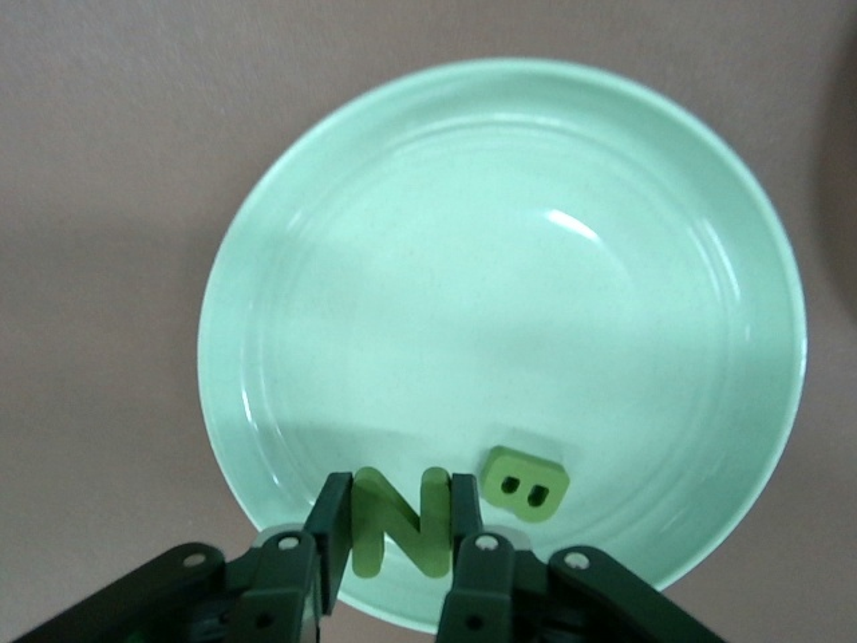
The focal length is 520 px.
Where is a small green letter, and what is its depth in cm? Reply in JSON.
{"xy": [522, 482], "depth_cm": 19.2}
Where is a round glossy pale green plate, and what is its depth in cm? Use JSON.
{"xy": [513, 253], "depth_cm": 18.1}
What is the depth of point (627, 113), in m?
0.153
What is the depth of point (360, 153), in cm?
16.2
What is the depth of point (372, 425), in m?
0.195
